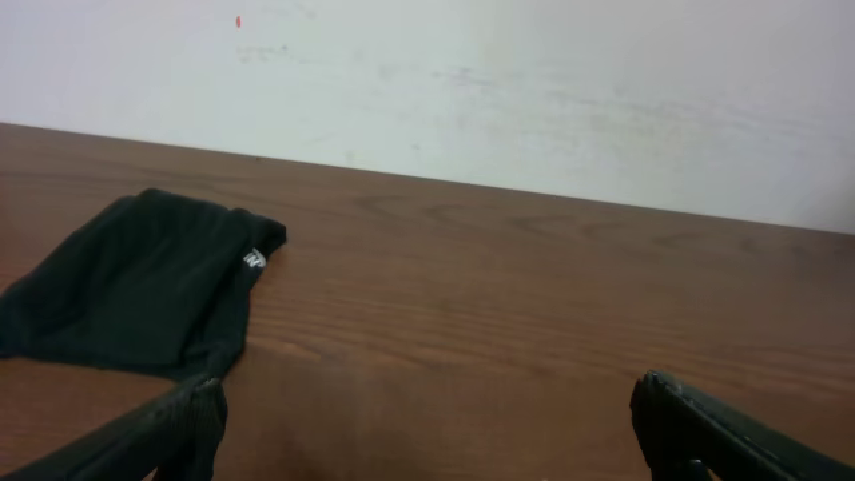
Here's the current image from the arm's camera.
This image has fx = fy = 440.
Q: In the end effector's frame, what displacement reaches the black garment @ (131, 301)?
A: Left 21.0 cm, then down 9.7 cm, then forward 18.0 cm
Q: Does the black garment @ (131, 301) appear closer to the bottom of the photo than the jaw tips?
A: No
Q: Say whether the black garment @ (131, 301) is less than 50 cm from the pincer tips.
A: Yes
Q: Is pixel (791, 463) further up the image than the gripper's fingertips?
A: No
